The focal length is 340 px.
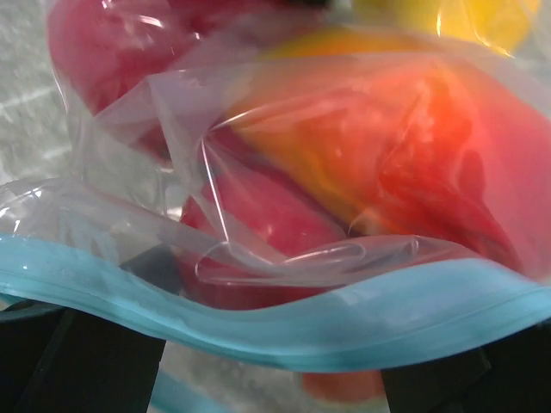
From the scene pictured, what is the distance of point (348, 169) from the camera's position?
0.167 m

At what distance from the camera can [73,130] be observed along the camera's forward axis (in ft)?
0.684

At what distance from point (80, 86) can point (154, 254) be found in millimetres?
150

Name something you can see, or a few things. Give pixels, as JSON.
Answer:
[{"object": "zip-top bag", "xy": [344, 318]}]

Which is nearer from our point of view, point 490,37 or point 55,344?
point 55,344

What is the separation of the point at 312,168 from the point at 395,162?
0.041 m

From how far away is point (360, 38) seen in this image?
0.194 meters

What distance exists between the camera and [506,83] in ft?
0.618

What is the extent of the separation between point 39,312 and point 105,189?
14.1cm

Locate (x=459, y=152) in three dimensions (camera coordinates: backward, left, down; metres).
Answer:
(-0.170, -0.090, -0.026)

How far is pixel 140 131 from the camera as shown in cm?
19.6

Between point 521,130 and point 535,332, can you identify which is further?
point 521,130

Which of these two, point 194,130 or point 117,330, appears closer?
point 117,330

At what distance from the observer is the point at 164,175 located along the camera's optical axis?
19.2cm

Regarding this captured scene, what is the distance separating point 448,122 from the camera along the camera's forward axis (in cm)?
17.2

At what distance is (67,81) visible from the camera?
21.4 centimetres

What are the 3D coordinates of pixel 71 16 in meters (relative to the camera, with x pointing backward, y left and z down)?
(-0.212, 0.133, -0.119)

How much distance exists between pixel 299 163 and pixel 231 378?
114mm
